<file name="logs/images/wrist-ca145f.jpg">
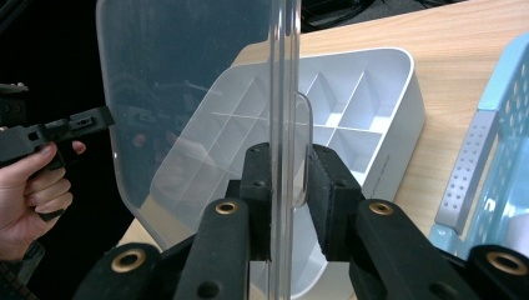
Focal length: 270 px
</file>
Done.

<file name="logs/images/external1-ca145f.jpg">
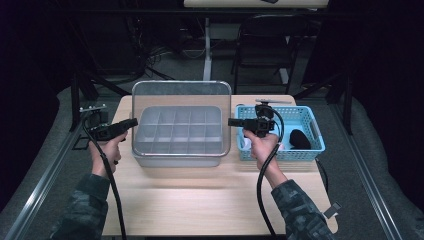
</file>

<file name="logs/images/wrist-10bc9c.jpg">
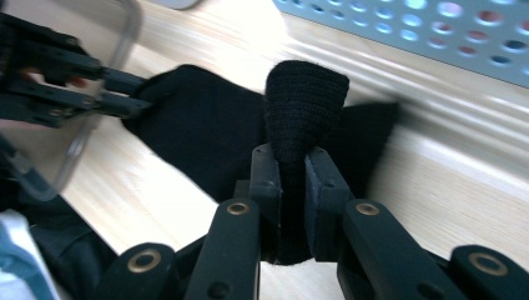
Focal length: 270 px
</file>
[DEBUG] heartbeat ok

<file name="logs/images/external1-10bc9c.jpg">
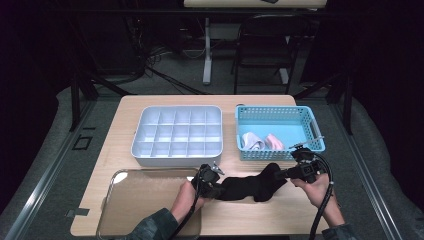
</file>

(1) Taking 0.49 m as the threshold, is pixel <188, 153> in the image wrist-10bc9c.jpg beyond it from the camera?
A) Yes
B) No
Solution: B)
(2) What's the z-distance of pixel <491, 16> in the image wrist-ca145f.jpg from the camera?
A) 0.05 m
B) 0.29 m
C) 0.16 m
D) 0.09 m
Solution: B)
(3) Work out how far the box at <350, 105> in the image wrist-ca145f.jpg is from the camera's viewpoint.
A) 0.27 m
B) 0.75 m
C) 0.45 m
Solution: A)
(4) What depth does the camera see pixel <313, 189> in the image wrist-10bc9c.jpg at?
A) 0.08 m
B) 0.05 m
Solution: A)
